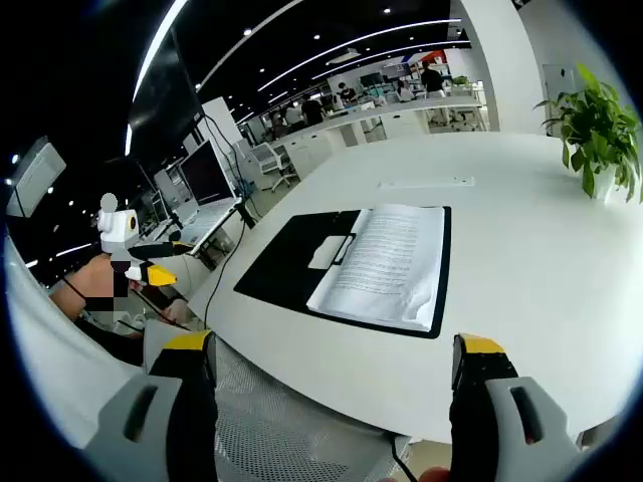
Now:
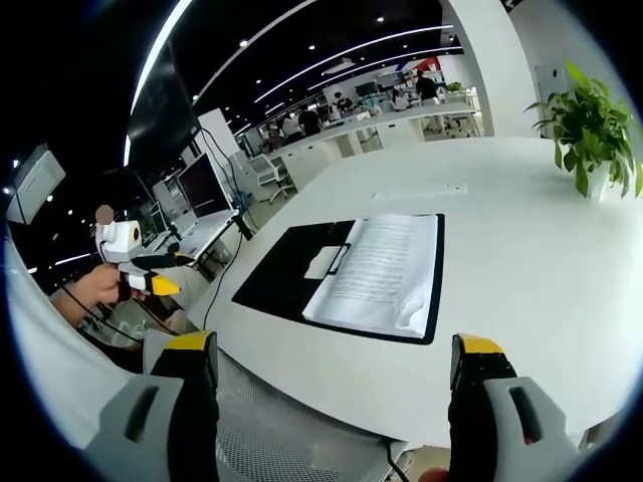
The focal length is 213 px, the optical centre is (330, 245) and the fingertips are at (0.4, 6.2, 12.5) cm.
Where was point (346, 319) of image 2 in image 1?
[351, 311]
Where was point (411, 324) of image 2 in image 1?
[418, 317]
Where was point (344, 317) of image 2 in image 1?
[349, 309]
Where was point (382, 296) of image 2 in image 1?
[388, 288]
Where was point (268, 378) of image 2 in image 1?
[269, 369]
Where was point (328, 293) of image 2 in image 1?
[332, 284]
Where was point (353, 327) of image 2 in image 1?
[358, 319]
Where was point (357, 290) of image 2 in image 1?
[362, 281]
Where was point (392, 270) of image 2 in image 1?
[398, 262]
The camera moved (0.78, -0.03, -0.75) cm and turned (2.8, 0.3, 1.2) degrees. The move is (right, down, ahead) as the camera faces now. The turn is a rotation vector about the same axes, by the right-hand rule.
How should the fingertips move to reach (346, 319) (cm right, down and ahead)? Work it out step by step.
Same point in image 1: (351, 311)
Lens distortion: small
Without the rotation = (351, 311) rotated by (-2.8, -0.3, -1.2) degrees = (352, 322)
Shift in x = 352 − 346 = 6 px, too small to triangulate
Estimated depth ≈ 32.7 cm
Right of the camera ≈ 2.6 cm
Down from the camera ≈ 12.0 cm
From the fingertips = (right, down, depth) − fingertips = (2.6, 12.0, 32.7) − (0.4, 6.2, 12.5) = (2.2, 5.8, 20.2) cm
Would the fingertips close on that exact spot? no
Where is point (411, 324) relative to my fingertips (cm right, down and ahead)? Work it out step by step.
Same point in image 1: (418, 317)
Lens distortion: small
Without the rotation = (418, 317) rotated by (-2.8, -0.3, -1.2) degrees = (420, 327)
Shift in x = 420 − 411 = 9 px, too small to triangulate
Estimated depth ≈ 26.8 cm
Right of the camera ≈ 11.4 cm
Down from the camera ≈ 11.1 cm
From the fingertips = (right, down, depth) − fingertips = (11.4, 11.1, 26.8) − (0.4, 6.2, 12.5) = (11.0, 4.9, 14.3) cm
Would the fingertips close on that exact spot? no
